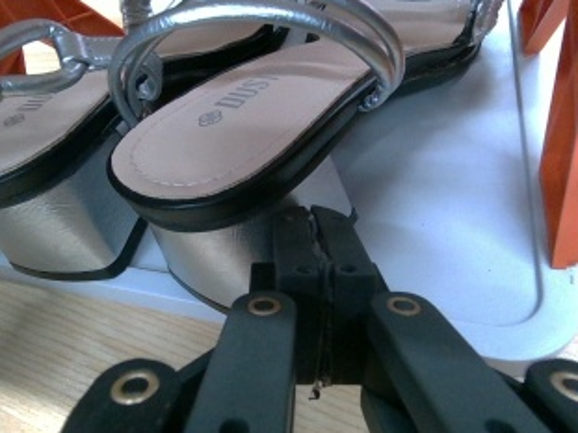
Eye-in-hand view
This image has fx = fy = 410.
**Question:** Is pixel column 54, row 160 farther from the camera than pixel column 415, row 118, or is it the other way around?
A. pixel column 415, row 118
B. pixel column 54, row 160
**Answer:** A. pixel column 415, row 118

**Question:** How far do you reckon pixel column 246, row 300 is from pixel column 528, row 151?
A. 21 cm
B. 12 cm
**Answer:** B. 12 cm

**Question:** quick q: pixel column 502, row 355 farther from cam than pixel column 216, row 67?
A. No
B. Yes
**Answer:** A. No

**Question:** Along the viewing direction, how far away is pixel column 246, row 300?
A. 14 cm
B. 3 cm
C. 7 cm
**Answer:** C. 7 cm

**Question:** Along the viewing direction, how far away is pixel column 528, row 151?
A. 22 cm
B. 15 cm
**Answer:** B. 15 cm

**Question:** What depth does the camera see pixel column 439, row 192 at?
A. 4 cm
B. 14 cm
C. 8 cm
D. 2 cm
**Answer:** B. 14 cm

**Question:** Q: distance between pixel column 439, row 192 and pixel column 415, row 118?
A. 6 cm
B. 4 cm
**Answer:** B. 4 cm

